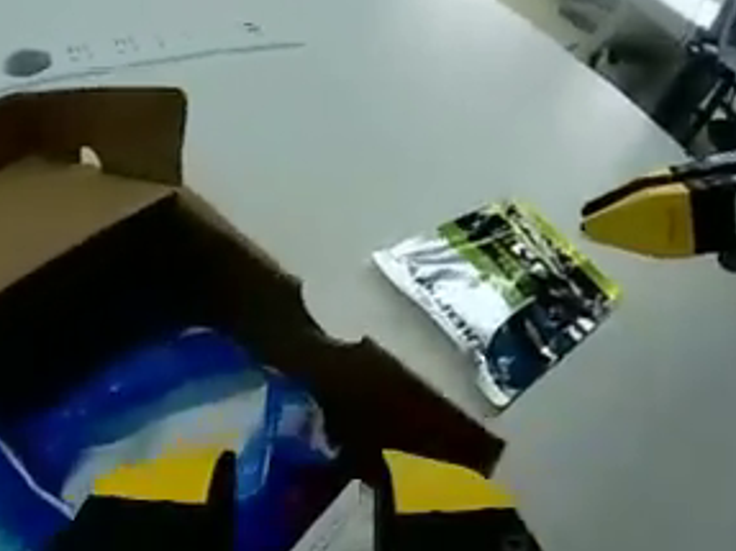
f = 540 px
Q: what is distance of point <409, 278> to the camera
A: About 13.0 in from the camera.
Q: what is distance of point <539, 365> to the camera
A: About 12.5 in from the camera.
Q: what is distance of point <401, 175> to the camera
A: About 15.5 in from the camera.
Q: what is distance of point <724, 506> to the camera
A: About 11.5 in from the camera.
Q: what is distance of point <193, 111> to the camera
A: About 14.4 in from the camera.
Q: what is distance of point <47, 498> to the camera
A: About 5.4 in from the camera.
